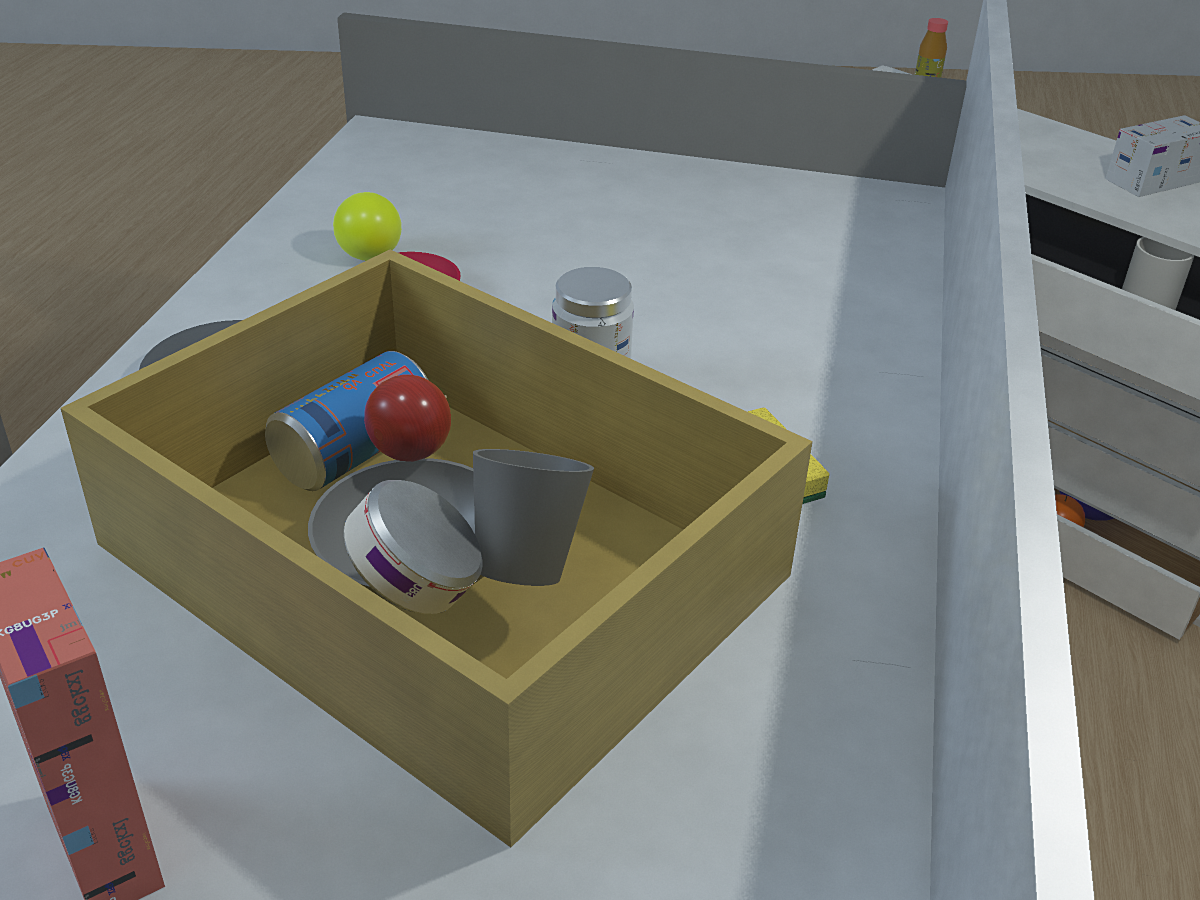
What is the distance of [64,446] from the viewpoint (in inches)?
39.49

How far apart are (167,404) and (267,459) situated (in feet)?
0.376

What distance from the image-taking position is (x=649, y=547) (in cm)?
92.3

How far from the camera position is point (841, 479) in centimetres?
100.0

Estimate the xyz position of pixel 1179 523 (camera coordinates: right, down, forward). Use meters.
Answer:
(0.843, 0.107, 1.839)

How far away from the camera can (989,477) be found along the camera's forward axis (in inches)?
28.87

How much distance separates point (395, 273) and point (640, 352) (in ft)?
0.791

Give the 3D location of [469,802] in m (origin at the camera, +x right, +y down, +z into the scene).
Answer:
(-0.075, 0.202, 0.724)

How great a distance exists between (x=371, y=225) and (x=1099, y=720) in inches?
47.53

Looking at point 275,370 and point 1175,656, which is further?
point 1175,656

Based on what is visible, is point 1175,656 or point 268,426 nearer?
point 268,426

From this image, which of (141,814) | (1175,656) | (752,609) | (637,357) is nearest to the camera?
(141,814)

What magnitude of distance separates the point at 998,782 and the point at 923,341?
2.208 feet

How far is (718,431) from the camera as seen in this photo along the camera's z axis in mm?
870

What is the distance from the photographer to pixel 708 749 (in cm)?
77.9

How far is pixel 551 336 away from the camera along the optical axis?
93.5cm

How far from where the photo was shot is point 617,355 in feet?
2.996
